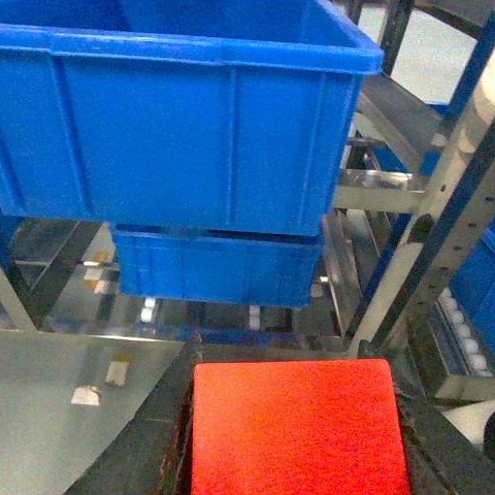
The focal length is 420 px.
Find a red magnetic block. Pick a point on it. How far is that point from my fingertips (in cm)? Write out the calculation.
Where the fingertips would meet: pixel (280, 352), depth ≈ 10.1 cm
Red magnetic block: pixel (293, 427), depth ≈ 6.7 cm
Ahead = object depth - fingertip depth = 6.7 - 10.1 = -3.4 cm
Right of the fingertips ≈ -0.1 cm
Down from the fingertips ≈ 0.5 cm
Total distance = √(ahead² + right² + down²) = √((-3.4)² + (-0.1)² + 0.5²) = 3.4 cm
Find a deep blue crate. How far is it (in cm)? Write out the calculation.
Pixel: (212, 267)
Edge pixels: (119, 261), (312, 272)
Apparent span = √((312 - 119)² + (272 - 261)²) = 193 px
Real span ≈ 39.4 cm
Depth = focal length · real span / apparent span = 420 · 39.4 / 193 = 85.7 cm
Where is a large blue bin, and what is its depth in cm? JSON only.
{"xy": [199, 113], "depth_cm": 32.6}
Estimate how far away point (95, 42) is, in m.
0.286
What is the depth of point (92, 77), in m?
0.310
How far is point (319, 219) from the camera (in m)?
0.390
